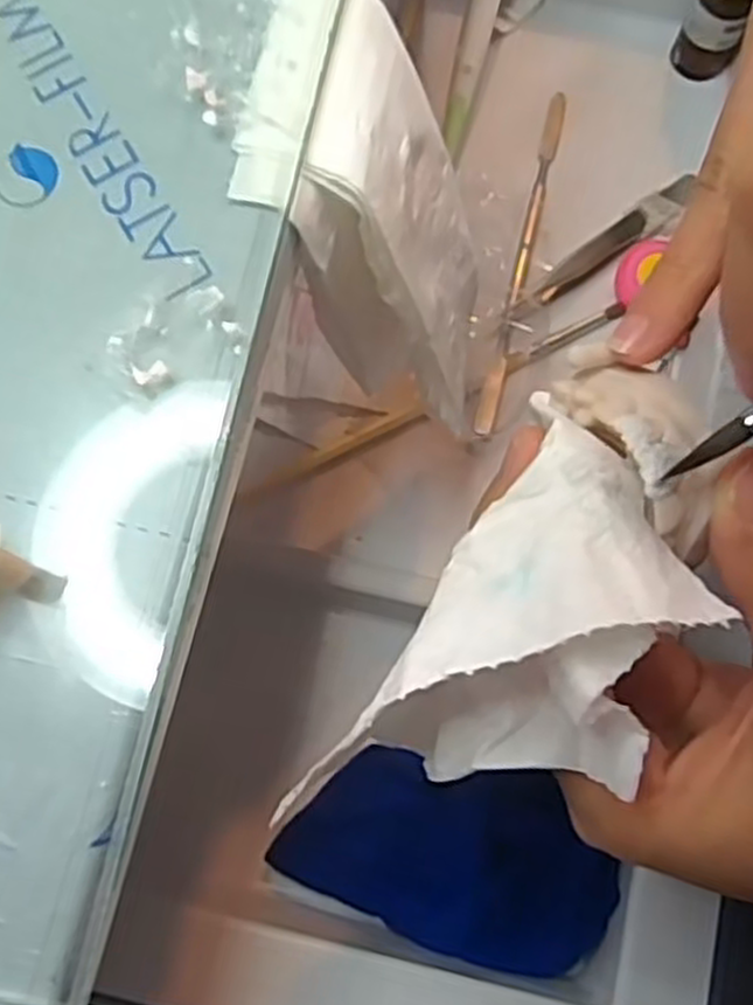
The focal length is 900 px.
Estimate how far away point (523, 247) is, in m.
0.355
